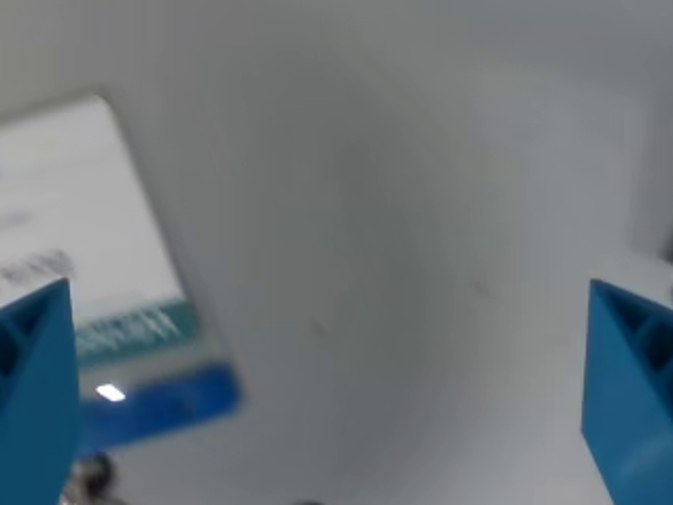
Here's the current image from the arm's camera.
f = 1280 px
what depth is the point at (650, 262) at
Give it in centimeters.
35.9 centimeters or so.

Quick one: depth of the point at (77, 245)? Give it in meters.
The camera is 0.357 meters from the point at (77, 245).

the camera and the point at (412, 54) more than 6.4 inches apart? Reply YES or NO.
YES

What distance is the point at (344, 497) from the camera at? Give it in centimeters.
It's about 38.9 centimeters away.

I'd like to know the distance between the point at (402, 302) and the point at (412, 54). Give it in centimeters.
About 7.1 centimeters.

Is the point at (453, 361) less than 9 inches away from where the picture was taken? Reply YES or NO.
NO

